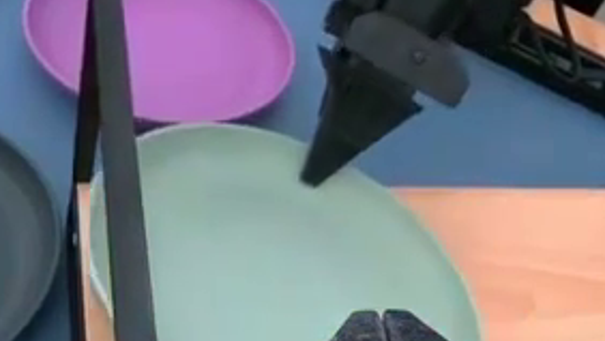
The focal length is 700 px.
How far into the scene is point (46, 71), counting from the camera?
Approximately 501 mm.

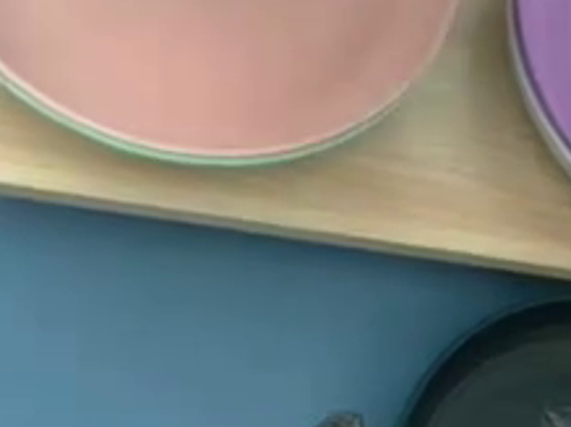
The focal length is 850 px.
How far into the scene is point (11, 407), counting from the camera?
Approximately 323 mm.

